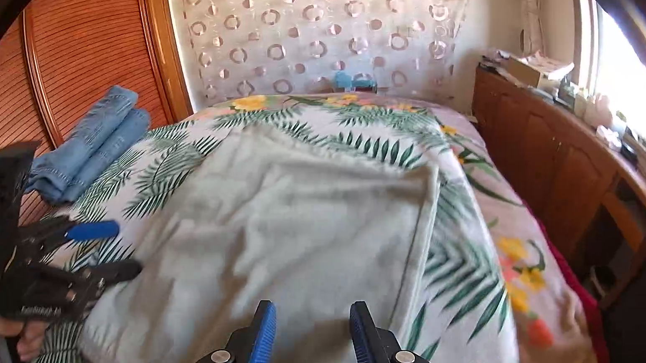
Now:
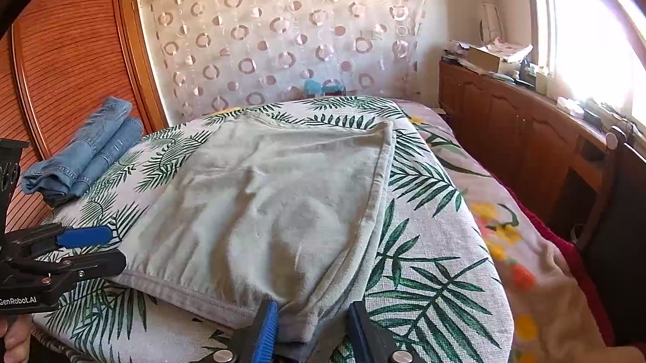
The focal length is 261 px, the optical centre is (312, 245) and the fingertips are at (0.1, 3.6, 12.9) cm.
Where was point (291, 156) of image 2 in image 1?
[302, 206]
